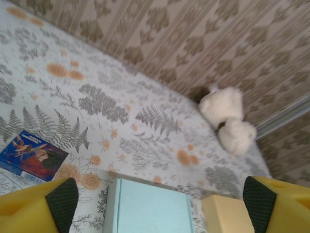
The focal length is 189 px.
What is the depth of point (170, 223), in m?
0.31
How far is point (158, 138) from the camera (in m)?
0.48
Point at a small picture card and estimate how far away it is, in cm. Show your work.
Pixel: (31, 156)
Edges: (7, 145), (56, 171)
Apparent size = √((56 - 7)² + (171 - 145)²) = 55 px
Real size ≈ 7.2 cm
Distance from the camera = focal length × real size / apparent size = 189 × 7.2 / 55 = 24.7 cm
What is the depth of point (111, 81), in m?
0.50
